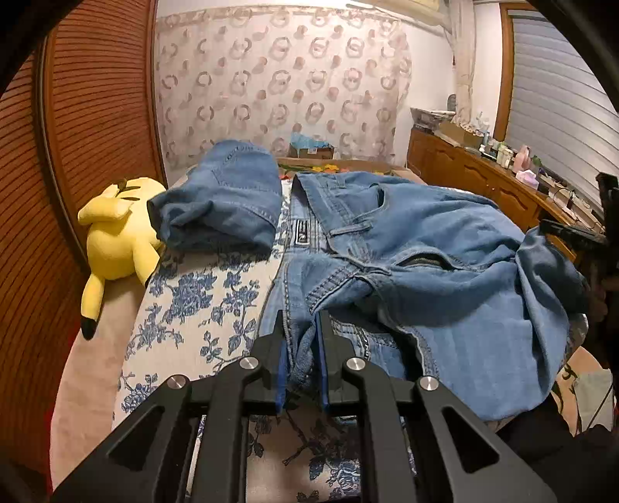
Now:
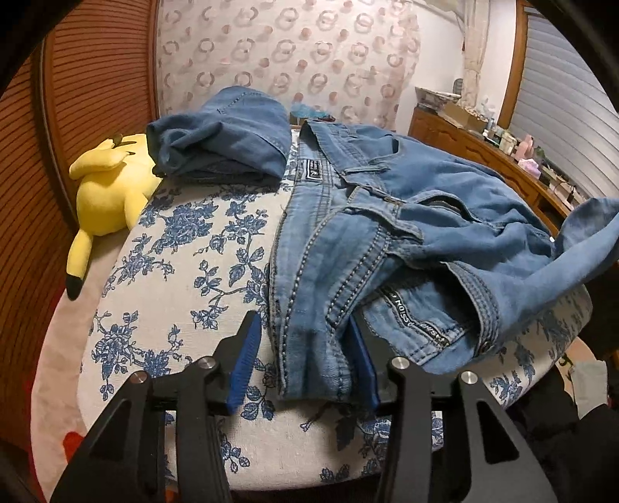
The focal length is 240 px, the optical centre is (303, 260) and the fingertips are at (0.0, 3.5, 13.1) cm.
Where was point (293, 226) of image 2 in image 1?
[278, 298]
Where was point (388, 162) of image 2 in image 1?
[372, 218]
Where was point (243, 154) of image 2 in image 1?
[234, 229]
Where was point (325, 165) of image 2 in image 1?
[313, 225]
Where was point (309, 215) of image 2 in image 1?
[294, 287]
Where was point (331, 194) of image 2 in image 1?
[316, 262]
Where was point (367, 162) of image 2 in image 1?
[352, 221]
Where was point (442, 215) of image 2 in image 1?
[418, 276]
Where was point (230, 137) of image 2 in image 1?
[221, 215]
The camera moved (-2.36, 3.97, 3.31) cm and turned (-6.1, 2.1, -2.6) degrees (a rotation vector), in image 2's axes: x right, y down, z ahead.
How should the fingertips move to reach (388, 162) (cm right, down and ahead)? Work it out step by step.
In image 1: (372, 218)
Lens distortion: too large to triangulate
Depth: about 26.6 cm
Right of the camera: about 10.5 cm
Down from the camera: about -12.1 cm
Offset = (right, down, depth) - fingertips = (10.5, -12.1, 26.6) - (0.0, 3.5, 13.1) = (10.5, -15.6, 13.5) cm
Would the fingertips close on that exact spot? no
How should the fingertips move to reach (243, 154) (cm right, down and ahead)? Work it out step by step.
In image 1: (234, 229)
Lens distortion: too large to triangulate
Depth: about 21.4 cm
Right of the camera: about -5.9 cm
Down from the camera: about -10.4 cm
Offset = (right, down, depth) - fingertips = (-5.9, -10.4, 21.4) - (0.0, 3.5, 13.1) = (-5.9, -13.9, 8.3) cm
Would the fingertips close on that exact spot? no
